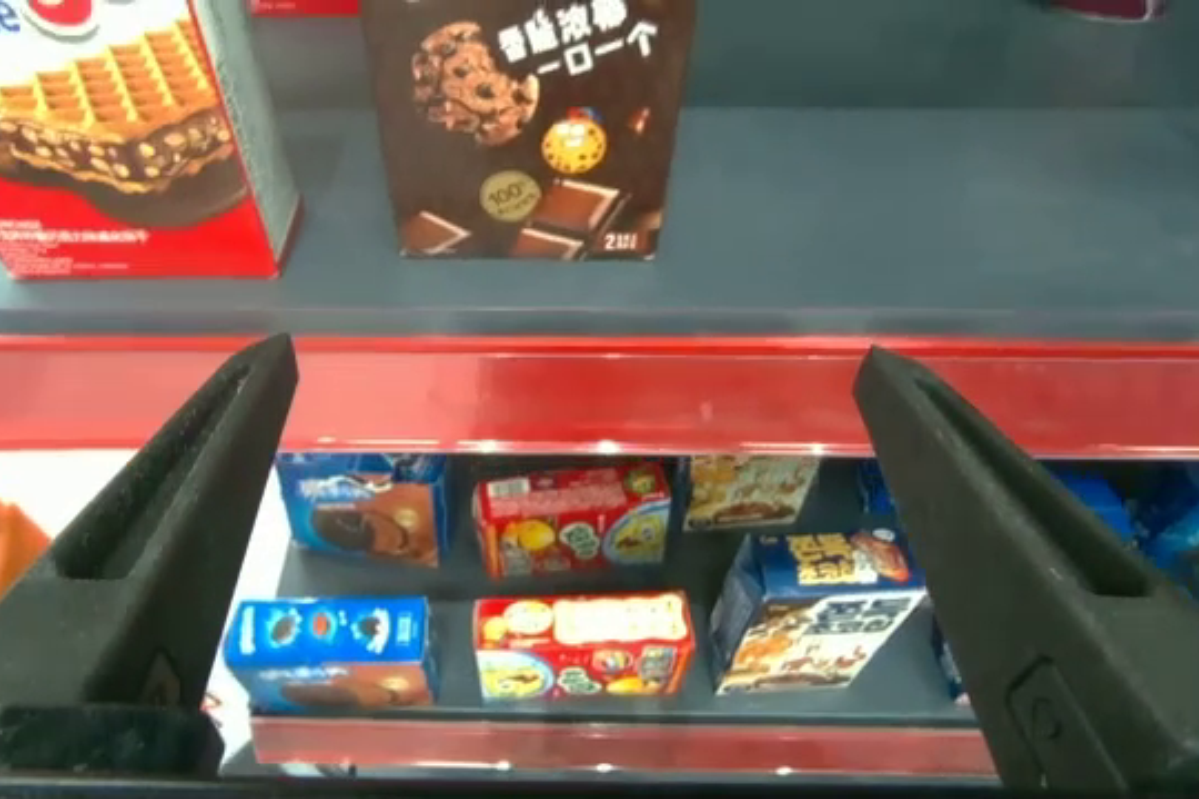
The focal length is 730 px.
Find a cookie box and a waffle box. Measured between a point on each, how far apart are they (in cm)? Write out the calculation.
Cookie box: pixel (565, 646), depth: about 42.0 cm
Waffle box: pixel (525, 85), depth: about 17.9 cm
Difference across the image: about 21.8 cm
Depth difference = 42.0 - 17.9 = 24.1 cm
Distance = sqrt(difference across the image^2 + depth difference^2) = sqrt(21.8^2 + 24.1^2) = 32.5 cm
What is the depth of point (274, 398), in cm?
11.5
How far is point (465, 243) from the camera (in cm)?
21.5
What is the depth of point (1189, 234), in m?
0.223
